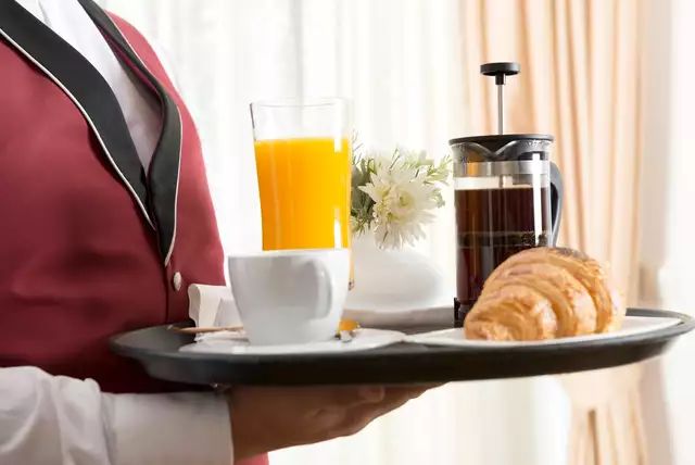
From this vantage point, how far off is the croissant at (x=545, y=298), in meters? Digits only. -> 1.3
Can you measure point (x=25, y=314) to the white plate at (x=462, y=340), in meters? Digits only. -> 0.4
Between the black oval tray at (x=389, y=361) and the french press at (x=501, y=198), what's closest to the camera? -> black oval tray
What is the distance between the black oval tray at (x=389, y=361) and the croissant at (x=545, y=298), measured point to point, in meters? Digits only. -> 0.2
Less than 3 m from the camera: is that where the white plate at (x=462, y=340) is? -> Yes.
